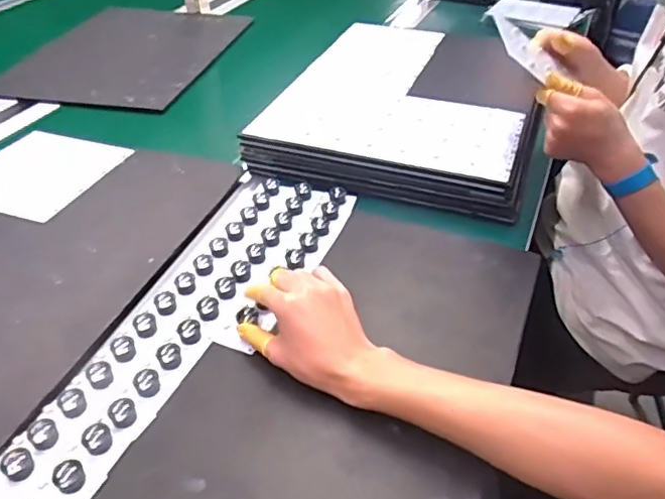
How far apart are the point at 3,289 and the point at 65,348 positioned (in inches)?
5.04

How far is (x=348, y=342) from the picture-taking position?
1.660 ft

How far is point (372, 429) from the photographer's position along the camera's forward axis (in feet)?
1.61

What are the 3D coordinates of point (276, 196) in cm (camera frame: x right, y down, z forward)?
(-7.2, -6.8, 75.0)

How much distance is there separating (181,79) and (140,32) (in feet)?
0.88

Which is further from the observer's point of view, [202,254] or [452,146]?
[452,146]

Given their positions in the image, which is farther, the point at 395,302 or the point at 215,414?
the point at 395,302

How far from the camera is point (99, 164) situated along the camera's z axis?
2.657 feet

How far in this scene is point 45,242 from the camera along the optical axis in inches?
26.65

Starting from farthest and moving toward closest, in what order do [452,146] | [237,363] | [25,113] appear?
[25,113]
[452,146]
[237,363]

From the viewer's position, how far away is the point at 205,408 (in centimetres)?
50.9

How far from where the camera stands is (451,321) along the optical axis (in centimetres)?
59.0

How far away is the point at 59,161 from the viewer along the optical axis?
821mm

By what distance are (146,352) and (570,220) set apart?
612 millimetres

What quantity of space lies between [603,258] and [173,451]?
619mm

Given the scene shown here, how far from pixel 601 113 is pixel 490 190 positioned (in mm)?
144

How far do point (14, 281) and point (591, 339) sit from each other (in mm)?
728

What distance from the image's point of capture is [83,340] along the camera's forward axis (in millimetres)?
560

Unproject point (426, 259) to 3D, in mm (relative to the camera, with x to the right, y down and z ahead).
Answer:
(103, 11, 640)

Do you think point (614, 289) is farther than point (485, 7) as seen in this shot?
No

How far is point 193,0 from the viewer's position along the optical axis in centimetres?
133.2

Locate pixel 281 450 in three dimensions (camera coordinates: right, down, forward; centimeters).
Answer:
(-4.1, 16.4, 47.6)

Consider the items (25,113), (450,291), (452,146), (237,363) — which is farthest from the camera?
(25,113)
